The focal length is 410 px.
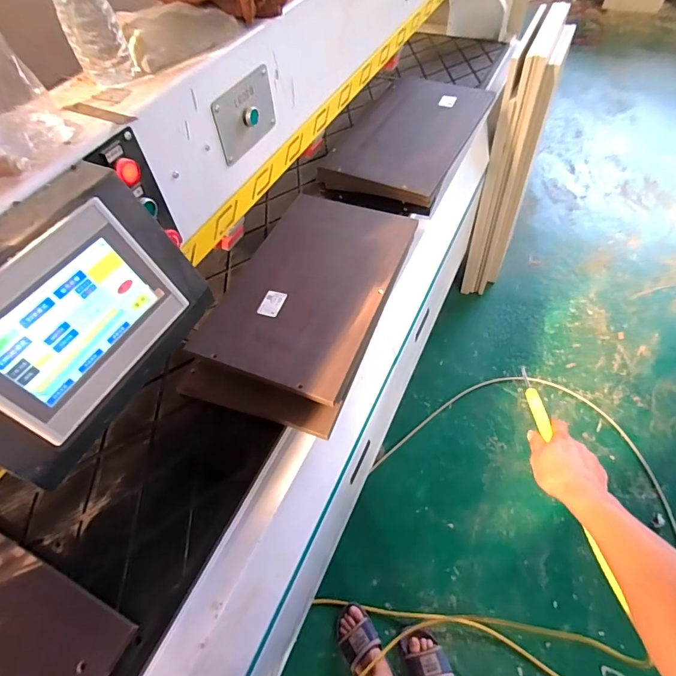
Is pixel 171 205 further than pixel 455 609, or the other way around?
pixel 455 609

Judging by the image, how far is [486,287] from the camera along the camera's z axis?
204.6 centimetres

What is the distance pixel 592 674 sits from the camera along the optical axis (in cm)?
116.3

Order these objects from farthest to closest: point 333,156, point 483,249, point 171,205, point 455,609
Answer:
point 483,249, point 455,609, point 333,156, point 171,205

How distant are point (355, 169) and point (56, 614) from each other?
3.315ft

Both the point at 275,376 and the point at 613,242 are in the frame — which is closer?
the point at 275,376

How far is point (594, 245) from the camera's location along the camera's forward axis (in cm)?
217.2

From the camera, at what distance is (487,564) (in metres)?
1.36

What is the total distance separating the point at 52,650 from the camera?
548 millimetres

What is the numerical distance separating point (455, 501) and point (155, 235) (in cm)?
137.2

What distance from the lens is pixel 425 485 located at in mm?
1506

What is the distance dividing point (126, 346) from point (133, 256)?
99 mm

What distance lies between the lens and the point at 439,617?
4.131 ft

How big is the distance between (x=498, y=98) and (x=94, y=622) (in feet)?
5.37

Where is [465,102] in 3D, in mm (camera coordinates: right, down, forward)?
(370, -681, 1196)

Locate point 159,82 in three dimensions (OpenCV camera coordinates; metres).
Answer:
(-0.230, -0.330, 0.534)

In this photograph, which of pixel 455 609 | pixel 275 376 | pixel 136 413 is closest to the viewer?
pixel 275 376

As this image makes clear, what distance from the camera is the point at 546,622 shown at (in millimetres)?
1239

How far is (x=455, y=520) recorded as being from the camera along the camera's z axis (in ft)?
4.73

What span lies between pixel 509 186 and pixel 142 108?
1428mm

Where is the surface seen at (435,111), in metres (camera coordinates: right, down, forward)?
(0.278, -0.642, 1.173)

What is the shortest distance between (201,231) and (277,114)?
27.2 centimetres

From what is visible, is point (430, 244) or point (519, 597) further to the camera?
point (519, 597)
